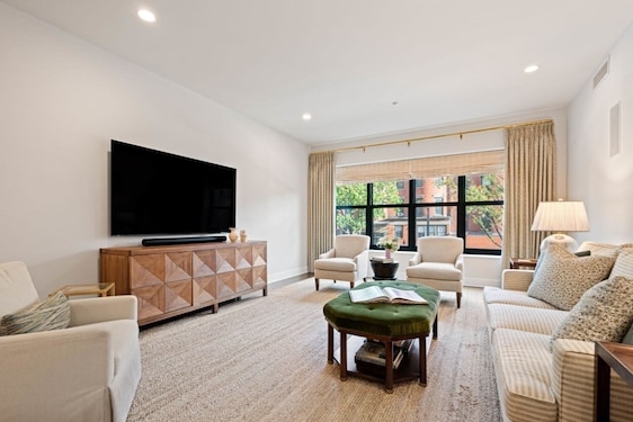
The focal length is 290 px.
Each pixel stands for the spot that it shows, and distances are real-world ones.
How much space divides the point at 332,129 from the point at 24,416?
493 centimetres

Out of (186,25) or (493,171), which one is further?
(493,171)

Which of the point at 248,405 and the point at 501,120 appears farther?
the point at 501,120

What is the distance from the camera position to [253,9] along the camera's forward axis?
7.69 feet

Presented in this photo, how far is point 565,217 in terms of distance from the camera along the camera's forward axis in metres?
2.98

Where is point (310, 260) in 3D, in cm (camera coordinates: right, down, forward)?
(-13, 104, 606)

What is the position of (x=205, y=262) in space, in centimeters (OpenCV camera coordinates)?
(-126, 59, 332)

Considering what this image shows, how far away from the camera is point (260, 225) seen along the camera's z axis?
4885mm

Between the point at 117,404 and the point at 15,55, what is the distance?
2.77 metres

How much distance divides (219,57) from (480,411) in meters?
3.57

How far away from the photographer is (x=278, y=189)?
5.32 metres

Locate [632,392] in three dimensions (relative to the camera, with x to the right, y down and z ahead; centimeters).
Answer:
(108, 62, 98)

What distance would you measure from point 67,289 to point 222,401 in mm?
1736

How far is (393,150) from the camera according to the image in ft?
18.0

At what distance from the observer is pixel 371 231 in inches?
228

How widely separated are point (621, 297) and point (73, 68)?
13.5ft

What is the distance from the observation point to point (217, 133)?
4.16 meters

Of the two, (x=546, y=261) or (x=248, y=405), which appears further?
(x=546, y=261)

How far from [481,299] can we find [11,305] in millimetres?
4491

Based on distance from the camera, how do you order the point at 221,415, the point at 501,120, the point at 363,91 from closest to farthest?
the point at 221,415, the point at 363,91, the point at 501,120

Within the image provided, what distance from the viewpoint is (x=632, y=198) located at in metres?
2.35

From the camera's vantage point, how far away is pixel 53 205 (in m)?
2.55

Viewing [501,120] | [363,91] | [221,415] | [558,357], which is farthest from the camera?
[501,120]
